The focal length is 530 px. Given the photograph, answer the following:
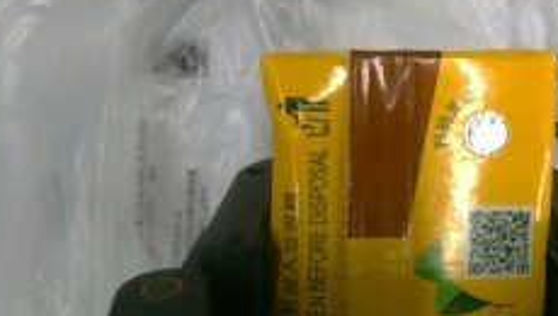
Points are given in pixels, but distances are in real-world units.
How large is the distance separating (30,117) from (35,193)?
0.121 ft

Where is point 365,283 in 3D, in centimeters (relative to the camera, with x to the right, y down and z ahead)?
(1.2, 1.8, 7.4)

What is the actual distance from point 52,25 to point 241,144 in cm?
8.0

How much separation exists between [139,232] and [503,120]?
186 millimetres

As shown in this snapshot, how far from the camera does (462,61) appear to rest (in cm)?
7.0

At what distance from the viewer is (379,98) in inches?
2.84

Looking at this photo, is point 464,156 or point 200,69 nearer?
point 464,156

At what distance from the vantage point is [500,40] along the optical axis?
20.7 centimetres

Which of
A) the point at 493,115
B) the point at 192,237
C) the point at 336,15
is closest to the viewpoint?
the point at 493,115

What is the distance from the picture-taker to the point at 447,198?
0.235 ft

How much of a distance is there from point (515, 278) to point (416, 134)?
0.084ft

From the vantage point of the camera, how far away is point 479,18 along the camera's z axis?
8.09 inches

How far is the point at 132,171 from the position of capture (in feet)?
0.748

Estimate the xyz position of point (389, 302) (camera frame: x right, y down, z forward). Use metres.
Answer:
(0.016, 0.021, 0.073)

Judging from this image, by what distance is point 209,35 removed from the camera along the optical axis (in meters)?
0.220

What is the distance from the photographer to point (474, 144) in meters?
0.071

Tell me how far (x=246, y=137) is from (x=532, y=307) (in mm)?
164

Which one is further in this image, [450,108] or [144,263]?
[144,263]

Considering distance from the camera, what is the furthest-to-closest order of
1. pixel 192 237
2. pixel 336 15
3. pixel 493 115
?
pixel 192 237 → pixel 336 15 → pixel 493 115

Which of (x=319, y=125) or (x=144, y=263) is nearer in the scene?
(x=319, y=125)

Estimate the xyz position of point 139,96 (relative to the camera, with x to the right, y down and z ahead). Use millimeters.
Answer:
(-55, -25, 225)

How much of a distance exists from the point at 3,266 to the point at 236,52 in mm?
125

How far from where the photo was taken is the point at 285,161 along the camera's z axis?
0.252ft
